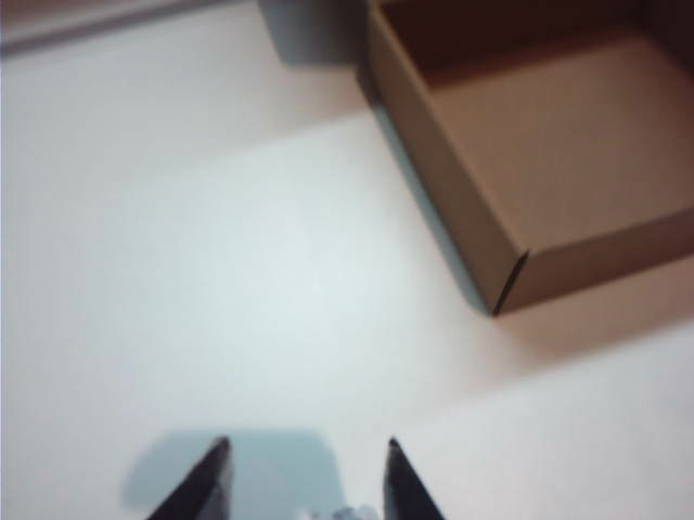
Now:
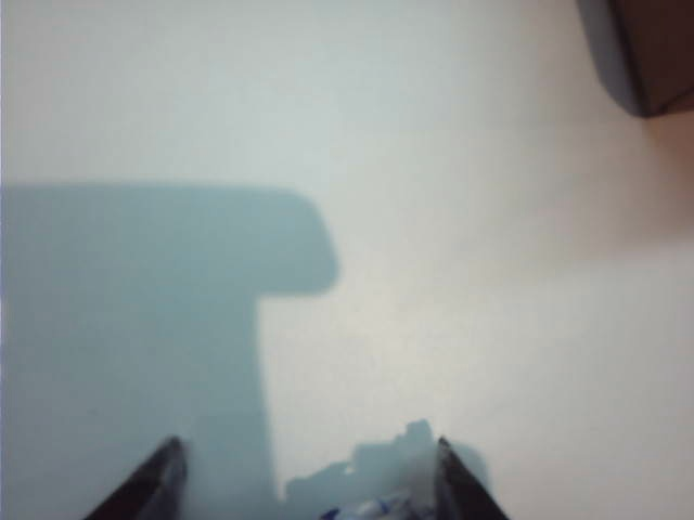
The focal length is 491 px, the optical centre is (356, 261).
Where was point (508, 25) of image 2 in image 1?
[417, 285]
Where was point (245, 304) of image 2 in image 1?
[301, 441]
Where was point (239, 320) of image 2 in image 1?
[298, 449]
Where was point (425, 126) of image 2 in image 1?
[383, 339]
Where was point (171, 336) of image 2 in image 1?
[265, 462]
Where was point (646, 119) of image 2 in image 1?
[495, 319]
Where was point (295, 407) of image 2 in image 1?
[330, 495]
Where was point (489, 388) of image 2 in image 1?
[434, 474]
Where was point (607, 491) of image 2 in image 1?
out of view
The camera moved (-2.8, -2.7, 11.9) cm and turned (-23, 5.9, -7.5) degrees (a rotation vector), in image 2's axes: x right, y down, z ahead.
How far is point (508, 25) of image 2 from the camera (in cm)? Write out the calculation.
In image 1: (417, 285)
Lens distortion: small
With the camera's turn undone = (417, 285) rotated by (23, -5.9, 7.5) degrees = (377, 86)
Shift in x = 377 - 508 = -131 px
Pixels from centre = 377 - 356 = 21 px
Depth = (focal length · move right - pixels from centre · move ahead) / shift = (491 · (-2.8) - 21 · 11.9) / (-131) = (-1374.8 - 249.9) / (-131) = -1624.7 / (-131) = 12.4 cm
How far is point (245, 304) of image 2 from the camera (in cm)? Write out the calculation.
In image 1: (301, 441)
Lens distortion: small
With the camera's turn undone = (301, 441) rotated by (23, -5.9, 7.5) degrees = (244, 227)
Shift in y = 227 - 304 = -77 px
Pixels from centre = 227 - 261 = -34 px
Depth = (focal length · move down - pixels from centre · move ahead) / shift = (491 · (-2.7) - (-34) · 11.9) / (-77) = (-1325.7 - (-404.6)) / (-77) = -921.1 / (-77) = 12.0 cm
